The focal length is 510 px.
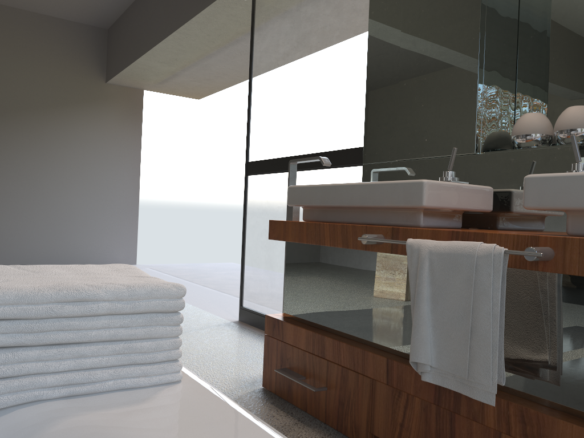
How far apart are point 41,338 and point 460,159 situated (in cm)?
165

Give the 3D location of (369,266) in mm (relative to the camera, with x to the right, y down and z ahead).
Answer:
(259, 175, 1694)

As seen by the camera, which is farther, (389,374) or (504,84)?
(504,84)

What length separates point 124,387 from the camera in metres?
0.62

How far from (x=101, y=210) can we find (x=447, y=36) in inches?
214

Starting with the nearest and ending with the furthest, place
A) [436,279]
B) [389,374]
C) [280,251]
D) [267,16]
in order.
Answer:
[436,279] < [389,374] < [280,251] < [267,16]

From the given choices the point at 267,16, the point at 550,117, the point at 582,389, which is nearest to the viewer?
the point at 582,389

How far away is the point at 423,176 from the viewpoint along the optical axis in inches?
80.8

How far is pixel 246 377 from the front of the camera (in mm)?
2249

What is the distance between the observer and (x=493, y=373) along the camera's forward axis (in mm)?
1143

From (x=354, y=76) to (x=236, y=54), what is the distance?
1.19 m

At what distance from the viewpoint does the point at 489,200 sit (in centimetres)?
170

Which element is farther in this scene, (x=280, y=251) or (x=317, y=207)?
(x=280, y=251)

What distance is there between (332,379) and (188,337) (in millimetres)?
1400

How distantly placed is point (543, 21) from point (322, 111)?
3.41 m

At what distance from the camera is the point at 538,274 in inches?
47.7

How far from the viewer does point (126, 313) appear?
634 mm

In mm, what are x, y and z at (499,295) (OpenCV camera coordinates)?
(471, 184, 1146)

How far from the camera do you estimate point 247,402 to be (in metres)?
1.95

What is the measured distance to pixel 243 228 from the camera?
3.44m

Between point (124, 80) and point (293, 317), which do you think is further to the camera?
point (124, 80)

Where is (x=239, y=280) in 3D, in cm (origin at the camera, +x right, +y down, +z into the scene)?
(-57, 73, 549)

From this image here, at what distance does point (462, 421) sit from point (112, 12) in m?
5.96
